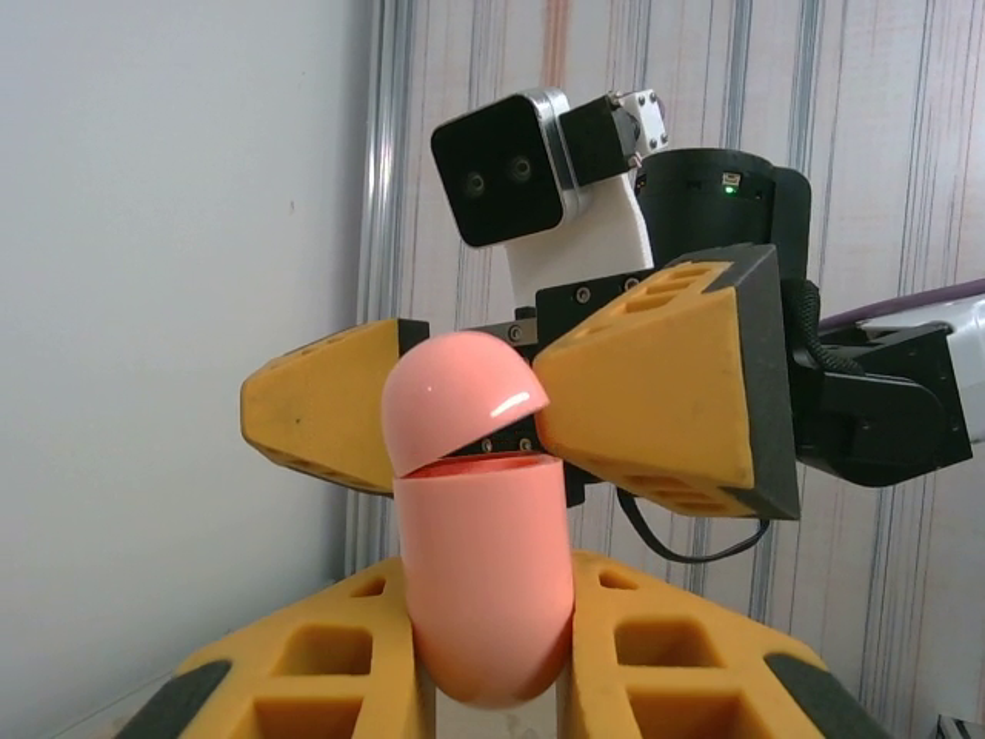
### Looking at the coral-pink charging case at (484,519), how wide is it?
0.8 inches.

### What is the longest dimension of the coral-pink charging case at (484,519)?
[1] 1.8 inches
[2] 3.2 inches
[1]

### Looking at this photo, what's the depth of the coral-pink charging case at (484,519)?
[1] 5.6 inches
[2] 2.5 inches
[3] 1.2 inches
[4] 12.1 inches
[2]

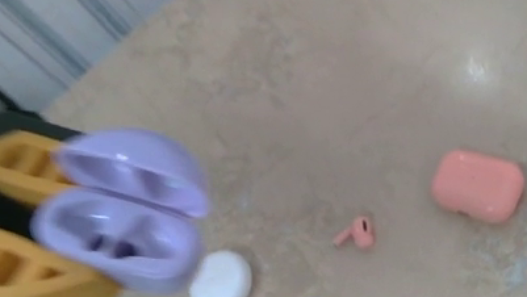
### Looking at the case lid at (139,164), how wide is it?
[1] 0.8 inches
[2] 1.6 inches
[1]

### What is the longest dimension of the case lid at (139,164)?
[1] 3.9 inches
[2] 1.1 inches
[3] 1.7 inches
[4] 2.6 inches
[3]

### Looking at this photo, what's the depth of the coral-pink earbud?
[1] 14.6 inches
[2] 31.2 inches
[1]

